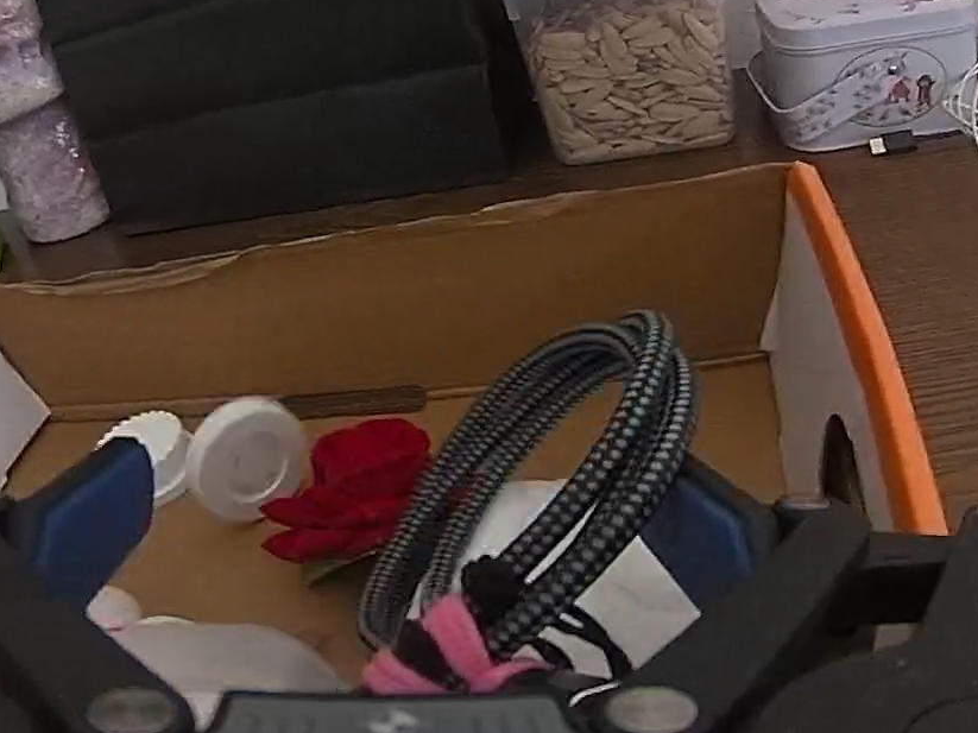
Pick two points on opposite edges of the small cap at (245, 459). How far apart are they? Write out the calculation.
Actual size ≈ 4.0 cm
Opposite edges: (202, 503), (291, 414)
Apparent size = √((291 − 202)² + (503 − 414)²) = 126 px
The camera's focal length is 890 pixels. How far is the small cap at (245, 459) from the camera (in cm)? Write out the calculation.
Distance from the camera = focal length × actual size / apparent size = 890 × 4.0 / 126 = 28.3 cm
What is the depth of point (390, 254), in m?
0.283
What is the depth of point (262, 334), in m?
0.314
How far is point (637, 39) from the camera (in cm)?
39.8
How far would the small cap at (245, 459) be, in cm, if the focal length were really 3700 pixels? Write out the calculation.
Distance from the camera = focal length × actual size / apparent size = 3700 × 4.0 / 126 = 117.5 cm
